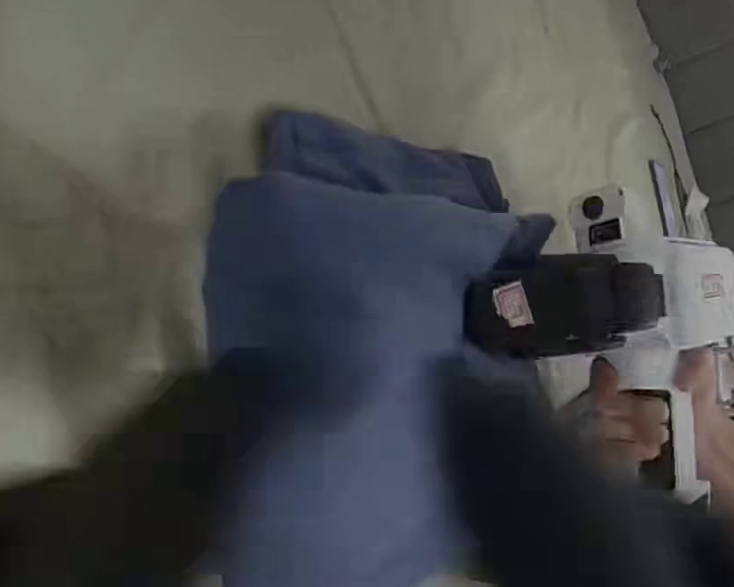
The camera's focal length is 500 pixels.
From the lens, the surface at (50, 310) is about 13 cm away.
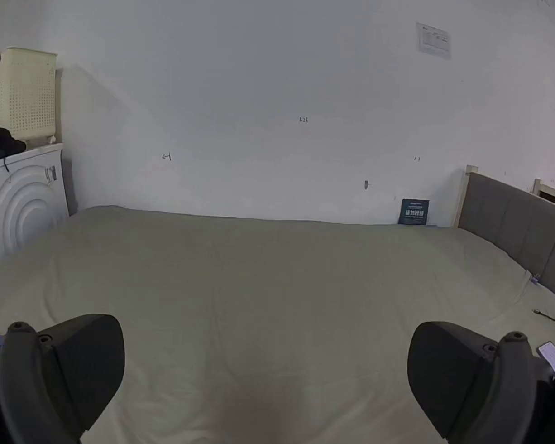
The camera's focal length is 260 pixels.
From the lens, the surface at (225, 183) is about 120 cm away.
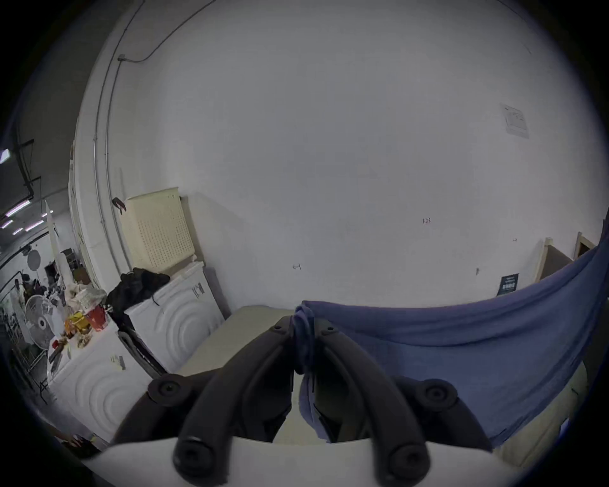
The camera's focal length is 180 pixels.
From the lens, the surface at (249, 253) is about 101 cm away.
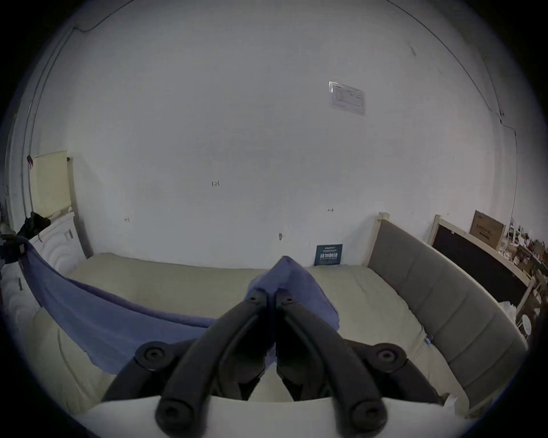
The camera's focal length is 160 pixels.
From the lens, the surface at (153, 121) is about 60 cm away.
